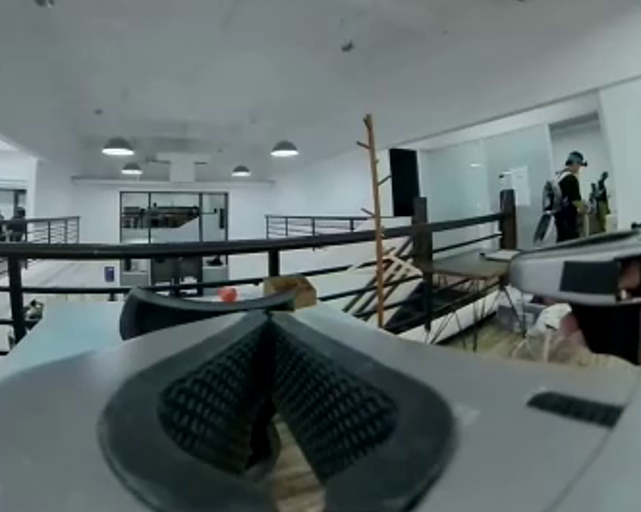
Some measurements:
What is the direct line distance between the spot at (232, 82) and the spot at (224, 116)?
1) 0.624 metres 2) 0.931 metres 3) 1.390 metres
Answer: 3) 1.390 metres
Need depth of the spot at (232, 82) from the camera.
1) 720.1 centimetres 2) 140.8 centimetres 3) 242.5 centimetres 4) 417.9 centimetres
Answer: 4) 417.9 centimetres
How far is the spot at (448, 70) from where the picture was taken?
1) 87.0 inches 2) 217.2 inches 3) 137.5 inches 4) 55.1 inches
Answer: 3) 137.5 inches
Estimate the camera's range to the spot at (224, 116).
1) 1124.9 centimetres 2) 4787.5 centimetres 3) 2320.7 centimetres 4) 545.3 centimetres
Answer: 4) 545.3 centimetres
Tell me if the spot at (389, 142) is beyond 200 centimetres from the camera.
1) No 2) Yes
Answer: 2) Yes
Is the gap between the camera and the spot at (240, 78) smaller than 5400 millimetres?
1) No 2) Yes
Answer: 2) Yes
